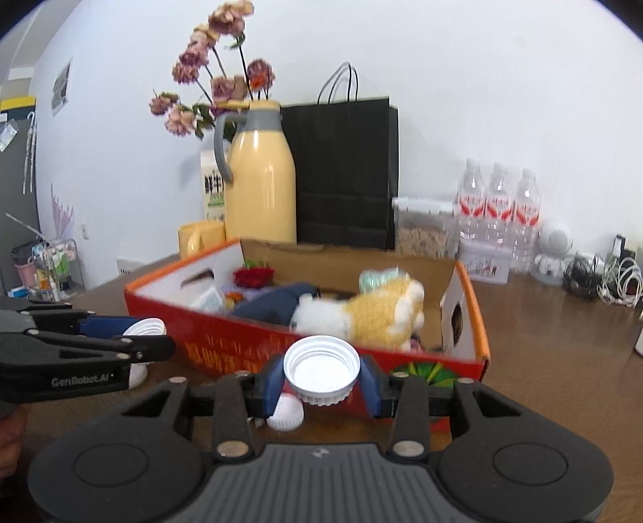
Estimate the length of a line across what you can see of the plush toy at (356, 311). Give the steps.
Real size ≈ 12.2 cm
Edges: (295, 310), (423, 314)
Apparent size = √((423 − 295)² + (314 − 310)²) = 128 px
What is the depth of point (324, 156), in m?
0.57
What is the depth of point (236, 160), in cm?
48.0
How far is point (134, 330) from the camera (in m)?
0.19
